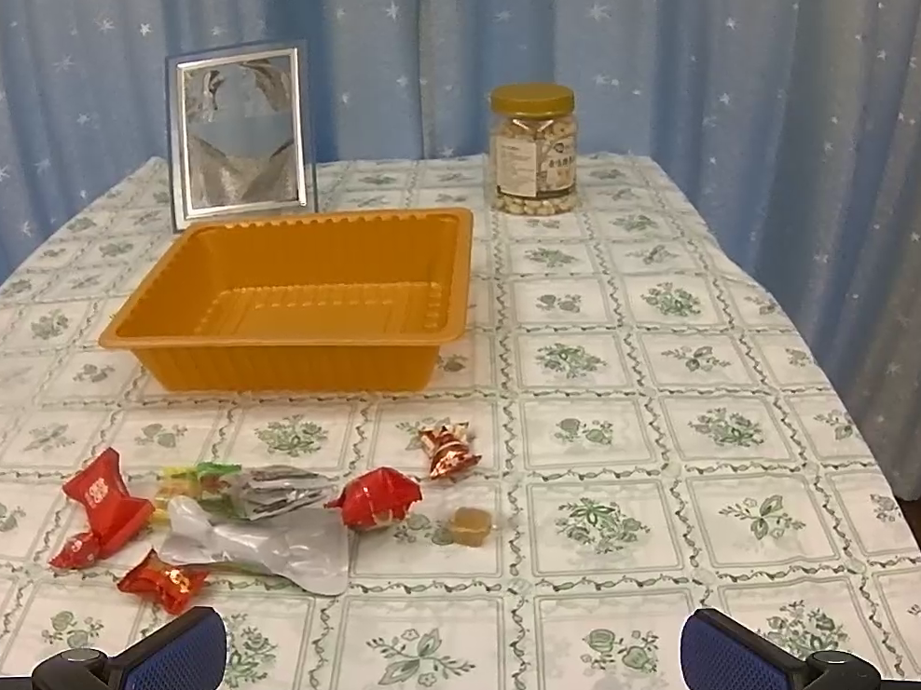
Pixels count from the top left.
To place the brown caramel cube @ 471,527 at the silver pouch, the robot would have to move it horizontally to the left in the image.
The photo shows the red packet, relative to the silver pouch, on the left.
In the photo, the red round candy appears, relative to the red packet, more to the right.
